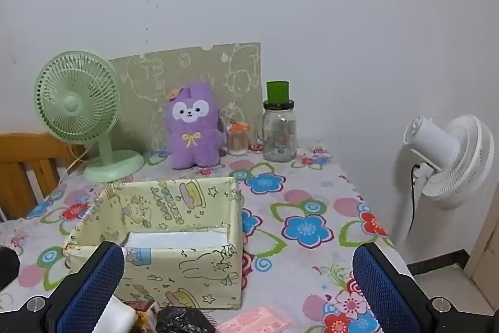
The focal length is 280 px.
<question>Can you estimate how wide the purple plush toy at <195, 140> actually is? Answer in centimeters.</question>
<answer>12.8 cm.</answer>
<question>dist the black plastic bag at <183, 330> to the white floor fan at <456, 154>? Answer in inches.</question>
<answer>29.8 in.</answer>
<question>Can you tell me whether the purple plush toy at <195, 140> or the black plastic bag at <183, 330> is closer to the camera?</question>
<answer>The black plastic bag.</answer>
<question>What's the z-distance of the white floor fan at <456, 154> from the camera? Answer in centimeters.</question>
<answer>58.0 cm.</answer>
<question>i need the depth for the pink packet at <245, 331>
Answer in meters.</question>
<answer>0.236 m.</answer>
